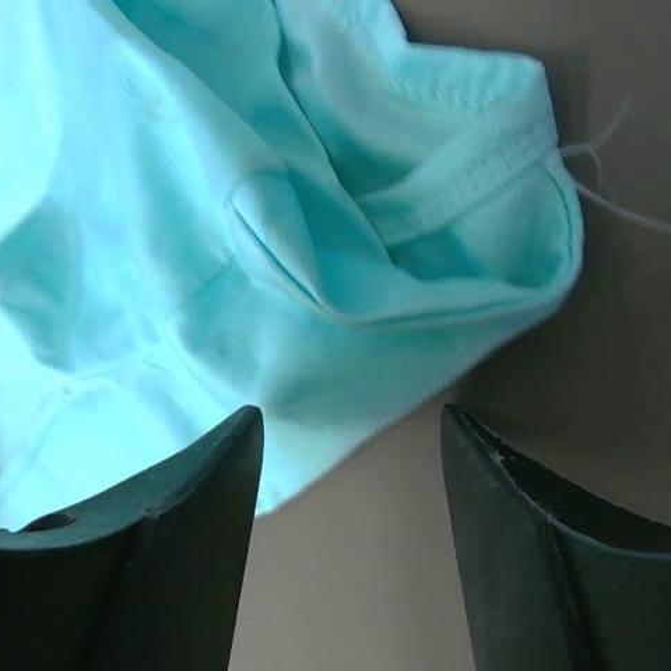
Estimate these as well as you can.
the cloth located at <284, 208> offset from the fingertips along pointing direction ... 0.9 in
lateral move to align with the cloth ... left by 0.6 in
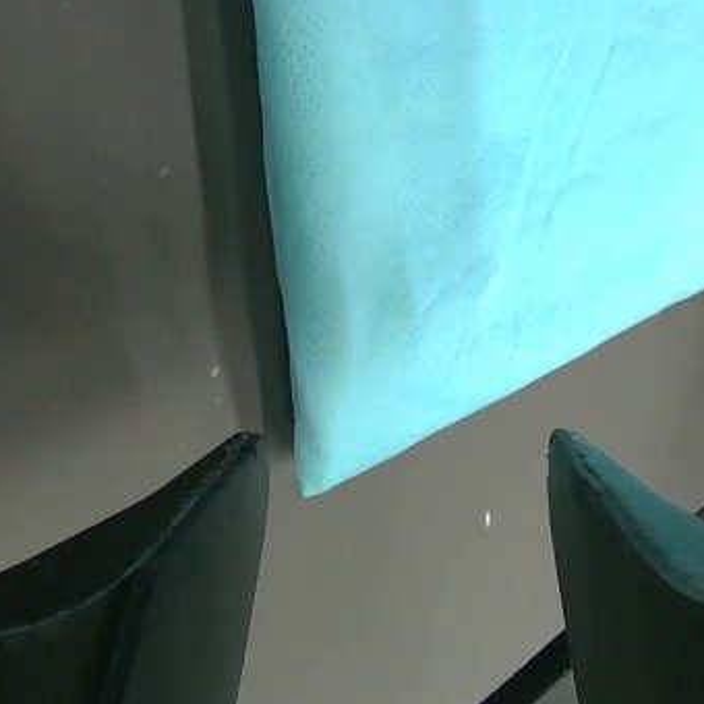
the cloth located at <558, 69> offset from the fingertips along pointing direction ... 2.9 in
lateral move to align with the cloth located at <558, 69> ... right by 1.3 in
